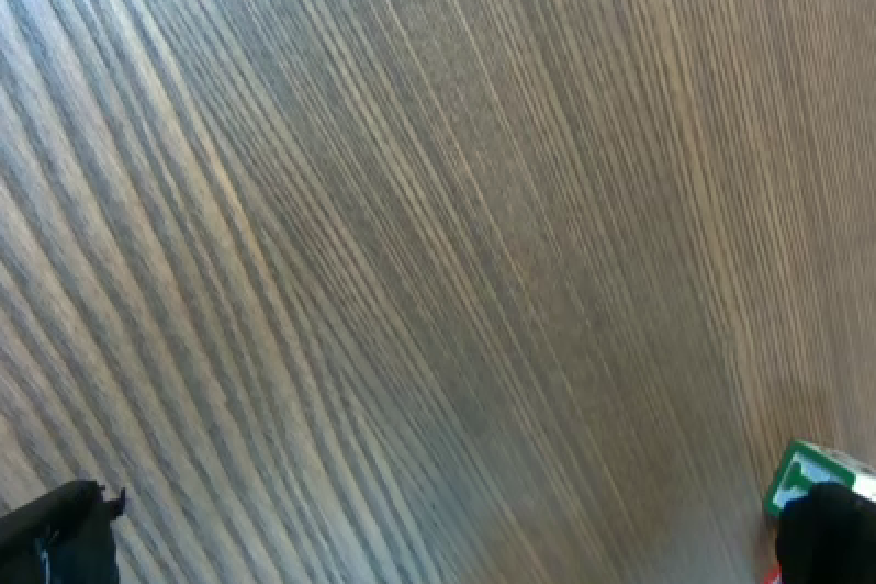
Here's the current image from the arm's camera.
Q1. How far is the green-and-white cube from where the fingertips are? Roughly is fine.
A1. about 9 inches

